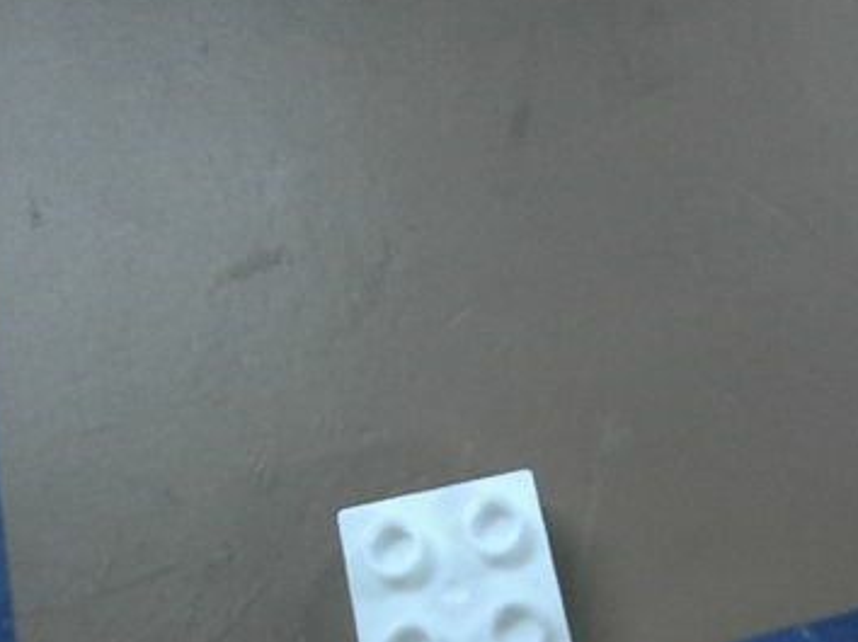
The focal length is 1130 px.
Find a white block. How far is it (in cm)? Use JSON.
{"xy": [449, 568], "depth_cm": 17.1}
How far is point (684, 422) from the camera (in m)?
0.191
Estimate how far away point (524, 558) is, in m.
0.171
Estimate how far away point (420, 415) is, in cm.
19.4
